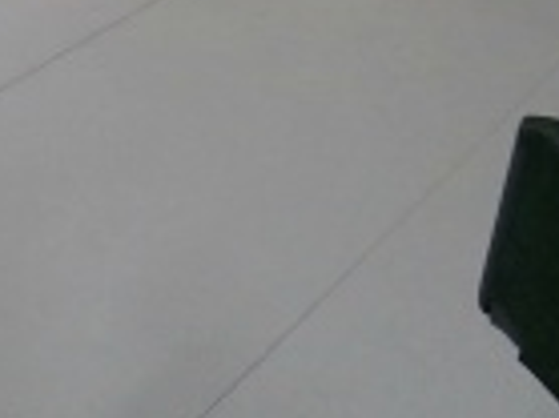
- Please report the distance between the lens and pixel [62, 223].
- 18.4 cm
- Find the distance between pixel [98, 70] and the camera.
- 22.1 cm
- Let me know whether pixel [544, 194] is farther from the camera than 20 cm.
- no
